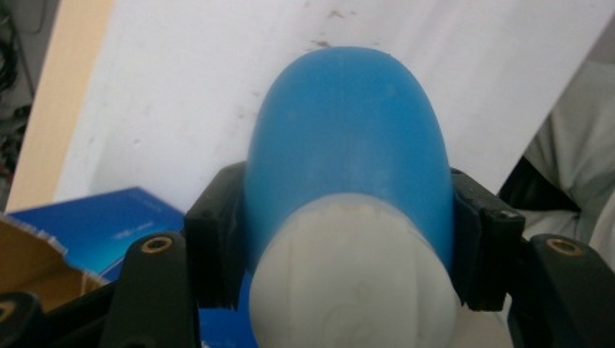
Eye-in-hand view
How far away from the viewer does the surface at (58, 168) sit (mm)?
450 millimetres

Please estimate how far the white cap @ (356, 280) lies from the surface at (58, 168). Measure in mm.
538 millimetres

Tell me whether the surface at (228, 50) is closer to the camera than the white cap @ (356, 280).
nope

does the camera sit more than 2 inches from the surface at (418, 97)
yep

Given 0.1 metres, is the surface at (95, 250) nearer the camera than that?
nope

